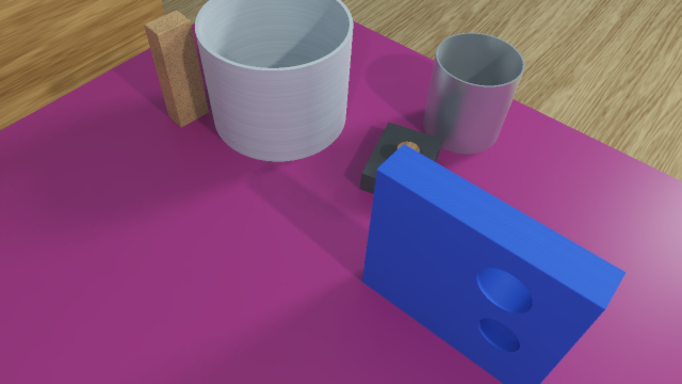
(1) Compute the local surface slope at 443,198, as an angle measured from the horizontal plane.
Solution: 0°
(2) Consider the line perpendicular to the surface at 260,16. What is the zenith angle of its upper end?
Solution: 89°
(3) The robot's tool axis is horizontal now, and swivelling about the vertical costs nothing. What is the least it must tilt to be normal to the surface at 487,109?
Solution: 1°
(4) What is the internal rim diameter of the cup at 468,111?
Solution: 83 millimetres
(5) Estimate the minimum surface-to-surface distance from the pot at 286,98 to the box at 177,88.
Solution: 5 millimetres
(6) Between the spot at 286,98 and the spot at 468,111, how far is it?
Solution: 177 millimetres
